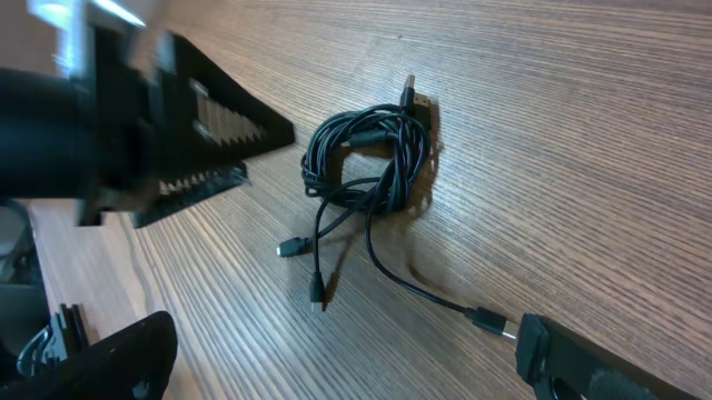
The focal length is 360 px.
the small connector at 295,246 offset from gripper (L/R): 4.6 centimeters left
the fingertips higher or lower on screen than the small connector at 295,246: lower
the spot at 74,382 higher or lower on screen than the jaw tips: lower
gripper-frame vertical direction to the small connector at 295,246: down
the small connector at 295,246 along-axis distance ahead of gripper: 17.0 centimeters
